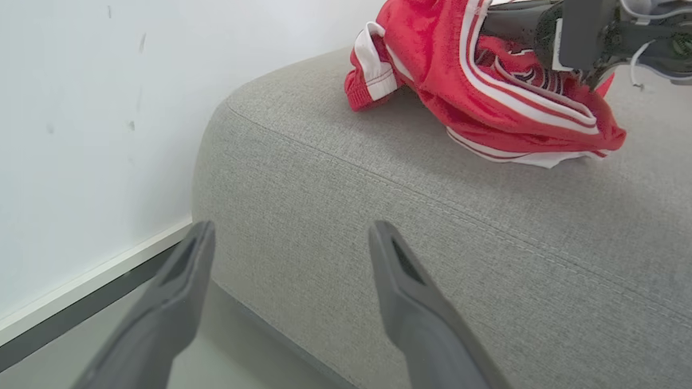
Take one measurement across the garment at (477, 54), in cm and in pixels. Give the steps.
True size ≈ 17.2 cm
Edges: (377, 17), (605, 101)
Size in pixels = √((605 − 377)² + (101 − 17)²) = 243 px
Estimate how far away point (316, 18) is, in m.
0.658
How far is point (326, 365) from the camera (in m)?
0.400
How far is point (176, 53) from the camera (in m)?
0.475
